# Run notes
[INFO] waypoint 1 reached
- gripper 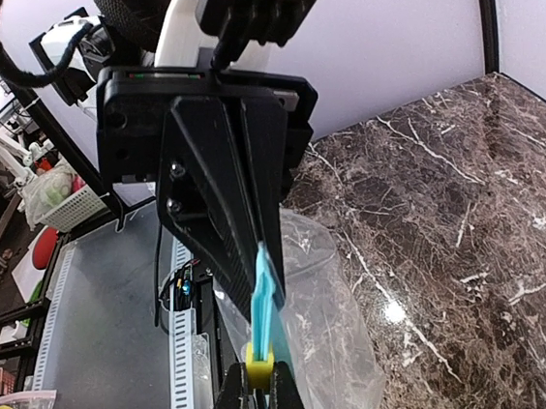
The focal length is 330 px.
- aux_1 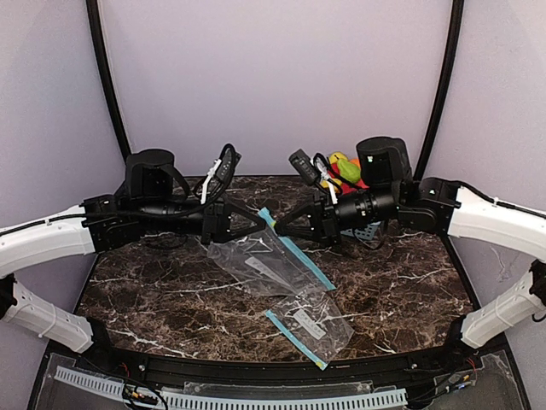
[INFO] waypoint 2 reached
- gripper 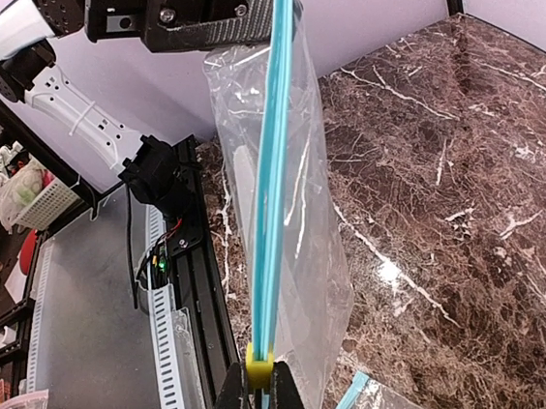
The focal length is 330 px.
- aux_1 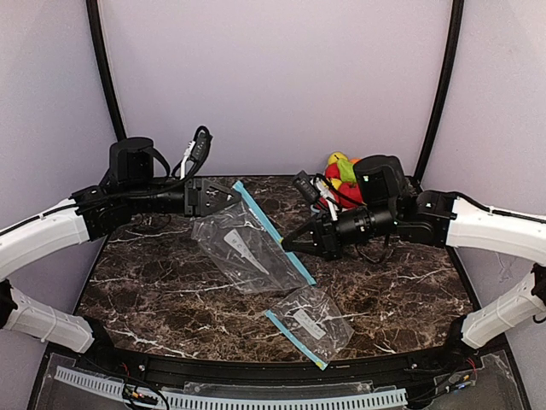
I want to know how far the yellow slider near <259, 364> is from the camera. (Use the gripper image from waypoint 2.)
Approx. 8.7 cm

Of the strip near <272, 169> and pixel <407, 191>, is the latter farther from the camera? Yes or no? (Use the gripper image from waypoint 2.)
Yes

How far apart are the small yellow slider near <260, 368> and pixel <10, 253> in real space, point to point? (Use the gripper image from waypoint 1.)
Approx. 378.0 cm

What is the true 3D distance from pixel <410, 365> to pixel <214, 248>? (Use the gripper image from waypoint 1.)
Approx. 32.2 cm

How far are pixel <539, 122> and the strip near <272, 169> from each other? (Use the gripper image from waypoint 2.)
Approx. 50.2 cm

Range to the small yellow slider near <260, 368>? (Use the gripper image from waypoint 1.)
Approx. 8.7 cm

